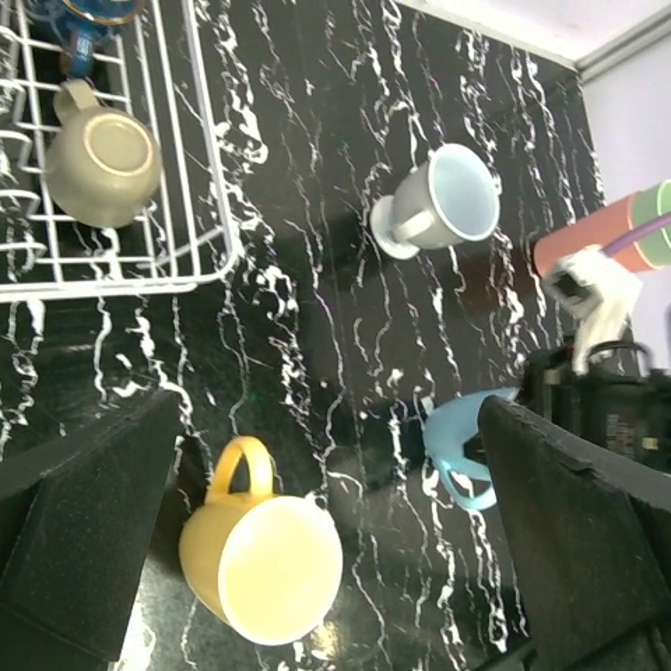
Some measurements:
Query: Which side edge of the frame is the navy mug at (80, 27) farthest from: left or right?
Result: right
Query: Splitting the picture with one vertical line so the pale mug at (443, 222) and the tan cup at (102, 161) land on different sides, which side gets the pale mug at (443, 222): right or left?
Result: right
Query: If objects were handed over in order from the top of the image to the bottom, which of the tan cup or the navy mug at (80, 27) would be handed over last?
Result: the tan cup
